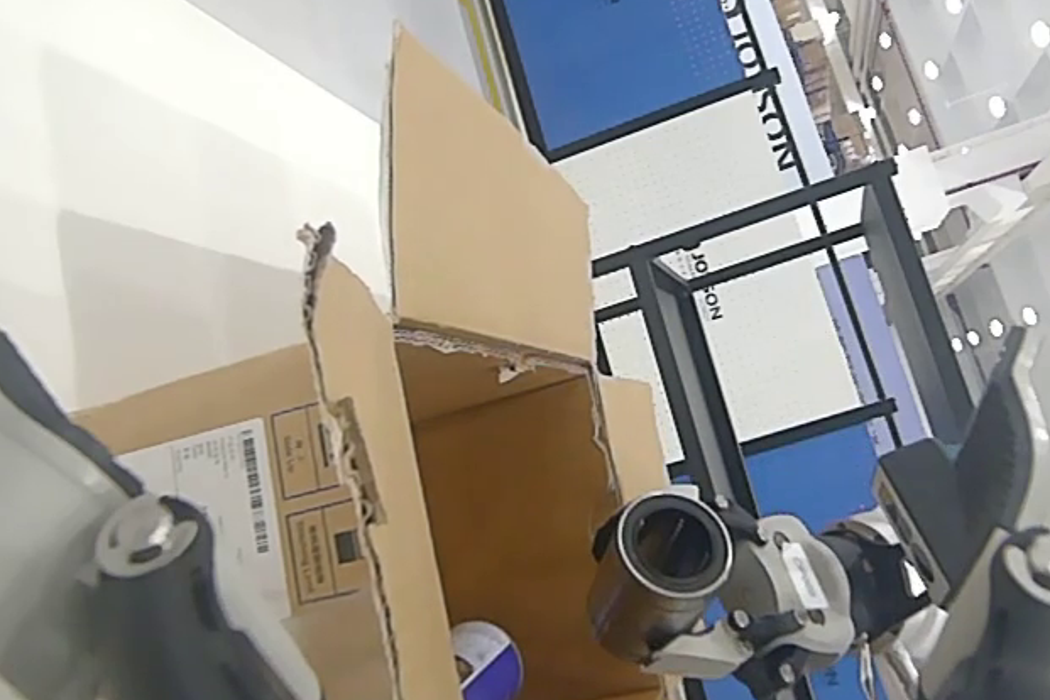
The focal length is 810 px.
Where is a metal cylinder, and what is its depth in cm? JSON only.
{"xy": [667, 555], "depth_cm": 35.6}
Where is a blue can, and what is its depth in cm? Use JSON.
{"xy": [486, 655], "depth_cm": 48.2}
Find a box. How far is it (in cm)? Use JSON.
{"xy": [470, 518], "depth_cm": 53.4}
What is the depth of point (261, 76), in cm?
56.9
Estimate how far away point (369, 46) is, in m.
2.454
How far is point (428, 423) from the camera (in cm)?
54.6
